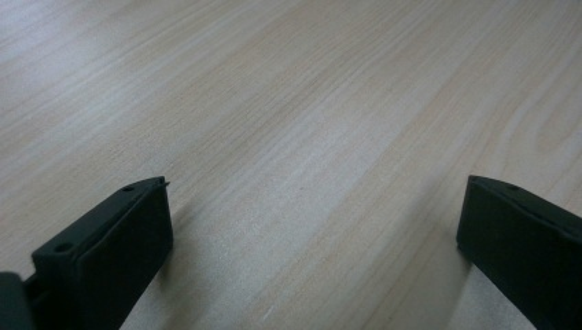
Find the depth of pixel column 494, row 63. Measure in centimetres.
approx. 13.9 centimetres
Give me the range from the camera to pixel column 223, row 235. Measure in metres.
approx. 0.101 metres
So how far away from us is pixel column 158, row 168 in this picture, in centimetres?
approx. 11.3 centimetres
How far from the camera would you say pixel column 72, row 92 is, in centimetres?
approx. 13.1 centimetres
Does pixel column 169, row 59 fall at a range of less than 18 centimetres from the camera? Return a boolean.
true
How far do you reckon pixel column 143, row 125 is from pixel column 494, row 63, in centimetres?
approx. 16.1 centimetres
